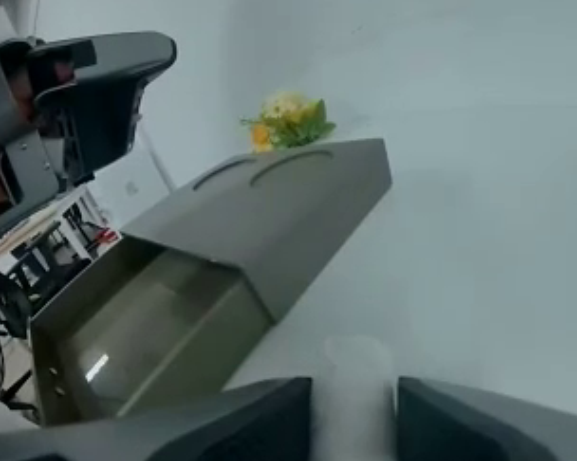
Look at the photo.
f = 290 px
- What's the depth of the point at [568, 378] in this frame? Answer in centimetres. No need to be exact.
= 9
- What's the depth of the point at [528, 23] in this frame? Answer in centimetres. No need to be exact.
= 26
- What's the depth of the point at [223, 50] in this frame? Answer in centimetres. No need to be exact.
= 67
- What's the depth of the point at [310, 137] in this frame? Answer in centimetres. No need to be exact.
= 50
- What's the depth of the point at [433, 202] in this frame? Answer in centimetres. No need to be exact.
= 24
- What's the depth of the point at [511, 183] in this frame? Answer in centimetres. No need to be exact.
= 21
